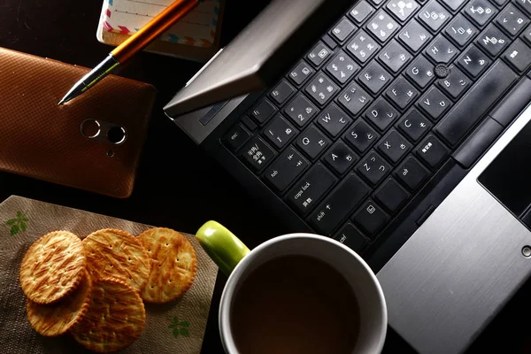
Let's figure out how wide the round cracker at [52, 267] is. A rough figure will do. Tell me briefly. To grasp the round cracker at [52, 267], the gripper must open about 50 mm.
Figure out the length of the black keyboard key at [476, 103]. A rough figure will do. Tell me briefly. Taking its longest dimension, the black keyboard key at [476, 103] measures about 60 mm.
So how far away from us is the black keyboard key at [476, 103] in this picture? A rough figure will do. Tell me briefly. The camera is separated from the black keyboard key at [476, 103] by 517 mm.
